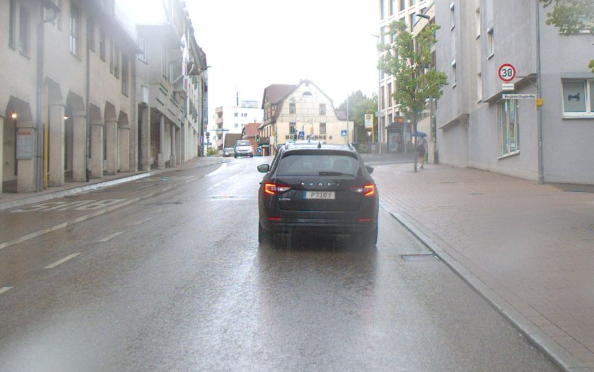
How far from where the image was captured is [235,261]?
11.4 metres

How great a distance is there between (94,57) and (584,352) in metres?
33.6

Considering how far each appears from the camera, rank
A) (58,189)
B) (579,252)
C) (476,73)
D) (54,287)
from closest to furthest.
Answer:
(54,287)
(579,252)
(58,189)
(476,73)

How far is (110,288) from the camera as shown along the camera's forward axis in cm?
966

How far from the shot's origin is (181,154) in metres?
61.8

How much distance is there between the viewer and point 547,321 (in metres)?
7.48

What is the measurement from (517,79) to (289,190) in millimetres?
18468

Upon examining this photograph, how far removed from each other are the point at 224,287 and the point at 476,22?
3232 cm

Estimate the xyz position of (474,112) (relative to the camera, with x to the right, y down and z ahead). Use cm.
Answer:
(815, -318, 4044)

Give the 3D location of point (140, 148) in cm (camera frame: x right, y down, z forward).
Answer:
(-993, -228, 5718)

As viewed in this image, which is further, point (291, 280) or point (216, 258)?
point (216, 258)

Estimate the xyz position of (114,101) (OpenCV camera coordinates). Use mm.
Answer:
(-8557, -3805, 42090)

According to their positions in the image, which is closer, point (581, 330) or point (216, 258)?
point (581, 330)

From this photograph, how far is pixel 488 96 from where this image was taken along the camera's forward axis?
3628 centimetres

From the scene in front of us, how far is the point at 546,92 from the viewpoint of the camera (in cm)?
2929

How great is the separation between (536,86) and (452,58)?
1566cm

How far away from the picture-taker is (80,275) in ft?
35.9

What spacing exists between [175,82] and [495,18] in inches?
999

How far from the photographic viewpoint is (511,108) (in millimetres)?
34478

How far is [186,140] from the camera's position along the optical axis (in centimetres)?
6525

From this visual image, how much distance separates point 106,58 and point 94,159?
4.43 metres

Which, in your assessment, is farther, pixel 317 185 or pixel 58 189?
pixel 58 189

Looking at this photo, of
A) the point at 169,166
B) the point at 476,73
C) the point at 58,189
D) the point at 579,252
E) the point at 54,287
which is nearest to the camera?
the point at 54,287
